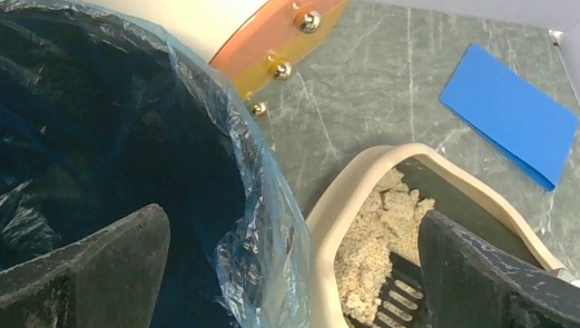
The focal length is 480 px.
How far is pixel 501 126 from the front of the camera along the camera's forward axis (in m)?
0.734

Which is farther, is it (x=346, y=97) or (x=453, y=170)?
(x=346, y=97)

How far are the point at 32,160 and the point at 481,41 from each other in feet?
2.335

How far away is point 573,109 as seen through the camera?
83.4 cm

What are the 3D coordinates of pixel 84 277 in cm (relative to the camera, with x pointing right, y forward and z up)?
(-4.0, 9.6, -2.2)

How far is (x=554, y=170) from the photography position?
0.726m

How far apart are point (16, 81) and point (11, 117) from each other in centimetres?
4.0

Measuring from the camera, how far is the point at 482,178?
69.1 centimetres

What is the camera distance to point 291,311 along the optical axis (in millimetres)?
248

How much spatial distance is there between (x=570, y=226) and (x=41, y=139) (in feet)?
2.365

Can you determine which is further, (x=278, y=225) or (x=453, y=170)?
(x=453, y=170)

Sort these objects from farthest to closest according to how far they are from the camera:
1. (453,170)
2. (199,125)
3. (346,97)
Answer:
1. (346,97)
2. (453,170)
3. (199,125)

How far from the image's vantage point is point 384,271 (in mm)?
560

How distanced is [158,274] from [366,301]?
43.2 cm

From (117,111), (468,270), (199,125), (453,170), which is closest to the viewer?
(468,270)

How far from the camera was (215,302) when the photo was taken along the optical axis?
0.801 ft

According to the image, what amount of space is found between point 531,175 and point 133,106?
0.637 m

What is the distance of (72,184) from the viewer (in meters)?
0.401

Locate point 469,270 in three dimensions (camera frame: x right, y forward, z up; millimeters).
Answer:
(38, 100, -23)

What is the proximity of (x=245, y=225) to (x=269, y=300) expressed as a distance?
39mm

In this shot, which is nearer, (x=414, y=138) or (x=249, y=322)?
(x=249, y=322)

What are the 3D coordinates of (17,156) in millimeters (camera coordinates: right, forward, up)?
(-210, 378, 6)

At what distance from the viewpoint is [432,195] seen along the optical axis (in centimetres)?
59.7
